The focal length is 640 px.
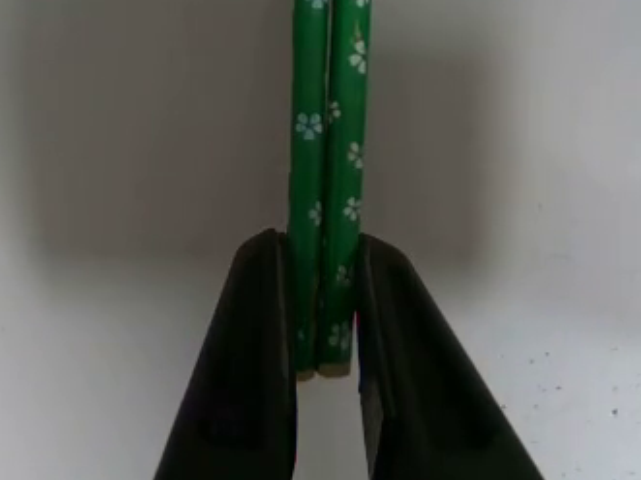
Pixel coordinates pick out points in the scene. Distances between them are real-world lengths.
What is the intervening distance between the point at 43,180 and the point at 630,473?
0.148 metres

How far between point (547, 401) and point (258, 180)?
8.1 centimetres

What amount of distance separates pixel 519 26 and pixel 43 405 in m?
0.131

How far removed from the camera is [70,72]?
0.128 meters

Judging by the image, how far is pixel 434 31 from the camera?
123 mm

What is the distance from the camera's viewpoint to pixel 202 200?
13.5 centimetres

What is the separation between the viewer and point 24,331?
0.140 metres

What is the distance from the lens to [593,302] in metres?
0.141

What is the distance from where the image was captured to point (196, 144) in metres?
0.133

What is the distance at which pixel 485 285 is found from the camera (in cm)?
13.8

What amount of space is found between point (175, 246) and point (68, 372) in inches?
1.58

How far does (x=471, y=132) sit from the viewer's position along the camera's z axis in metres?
0.129

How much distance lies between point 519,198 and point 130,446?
0.343 feet

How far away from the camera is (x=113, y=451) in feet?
0.483

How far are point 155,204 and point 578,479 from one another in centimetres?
11.5

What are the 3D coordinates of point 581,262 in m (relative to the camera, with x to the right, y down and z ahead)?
(0.054, 0.005, 0.138)

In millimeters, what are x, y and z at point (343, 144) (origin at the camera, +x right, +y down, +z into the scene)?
(4, -17, 116)

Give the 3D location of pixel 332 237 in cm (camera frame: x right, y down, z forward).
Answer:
(0.2, 0.0, 11.9)
